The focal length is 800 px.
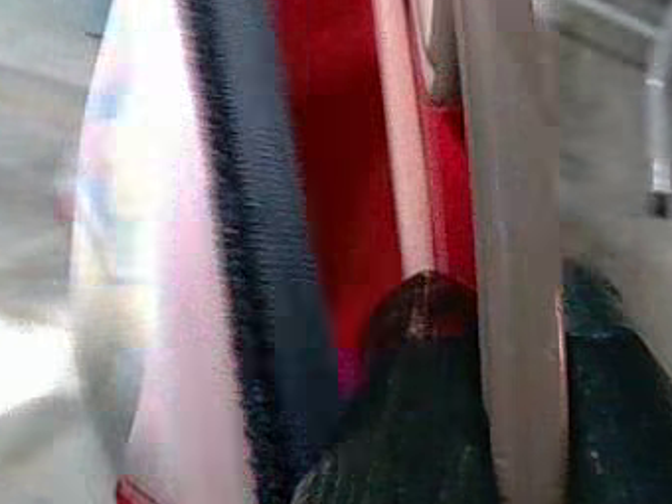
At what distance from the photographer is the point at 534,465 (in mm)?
60

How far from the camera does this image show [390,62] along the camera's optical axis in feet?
0.356

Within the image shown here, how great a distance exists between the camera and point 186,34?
0.349ft

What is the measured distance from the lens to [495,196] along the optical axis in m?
0.063

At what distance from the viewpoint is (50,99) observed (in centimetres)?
99.8

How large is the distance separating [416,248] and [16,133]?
966mm

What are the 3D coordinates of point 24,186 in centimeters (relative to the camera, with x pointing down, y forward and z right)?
(-7.3, 94.9, -34.6)

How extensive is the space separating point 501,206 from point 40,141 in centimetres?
98.5

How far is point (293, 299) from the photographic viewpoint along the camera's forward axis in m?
0.091

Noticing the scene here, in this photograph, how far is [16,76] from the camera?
39.60 inches

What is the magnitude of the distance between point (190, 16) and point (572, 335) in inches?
2.68

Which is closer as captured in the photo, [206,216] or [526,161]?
[526,161]

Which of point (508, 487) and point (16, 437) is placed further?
point (16, 437)

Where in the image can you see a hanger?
(497, 174)

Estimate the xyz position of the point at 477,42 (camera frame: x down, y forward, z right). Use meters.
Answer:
(-0.018, 0.068, 0.012)

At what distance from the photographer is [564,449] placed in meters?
0.060

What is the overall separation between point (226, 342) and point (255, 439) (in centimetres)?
1.2

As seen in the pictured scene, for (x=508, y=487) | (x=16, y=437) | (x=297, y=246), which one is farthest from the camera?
(x=16, y=437)
